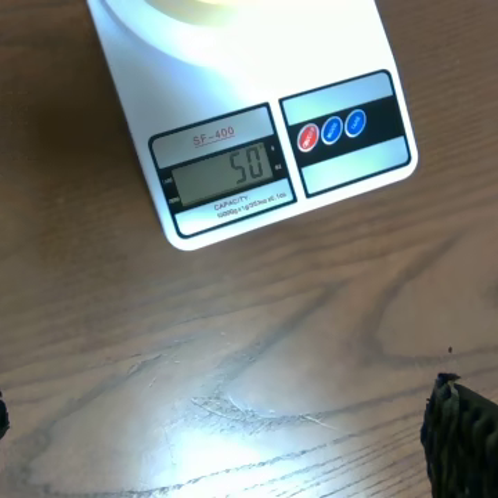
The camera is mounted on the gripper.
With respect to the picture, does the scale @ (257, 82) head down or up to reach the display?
Down
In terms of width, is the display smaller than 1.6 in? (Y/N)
Y
